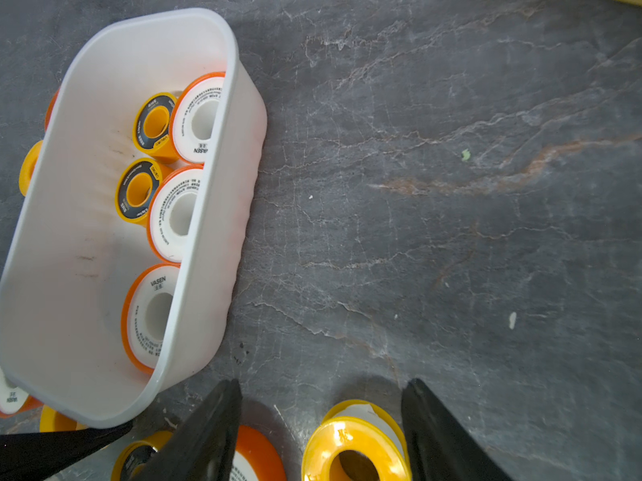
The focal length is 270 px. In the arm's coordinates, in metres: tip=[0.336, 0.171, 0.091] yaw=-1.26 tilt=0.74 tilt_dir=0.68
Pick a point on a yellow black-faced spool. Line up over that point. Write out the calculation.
Yellow black-faced spool: pixel (141, 179)
Spot straight below the gripper: (361, 353)
Gap right in the picture ≈ -0.184 m
Gap up in the picture ≈ 0.124 m
Picture right, in the arm's axes = (cos(yaw), sin(yaw)) = (cos(-1.26), sin(-1.26)) = (0.306, -0.952)
Picture up, in the arm's axes = (-sin(yaw), cos(yaw)) = (0.952, 0.306)
Move = gap right * picture right + gap up * picture up = -0.184 * (0.306, -0.952) + 0.124 * (0.952, 0.306) = (0.062, 0.213) m
New position = tip + move = (0.336, 0.171) + (0.062, 0.213) = (0.398, 0.384) m
Length of the move = sqrt(0.062^2 + 0.213^2) = 0.222 m
Lined up to begin with (within 0.02 m)? 0.222 >= 0.02, so no
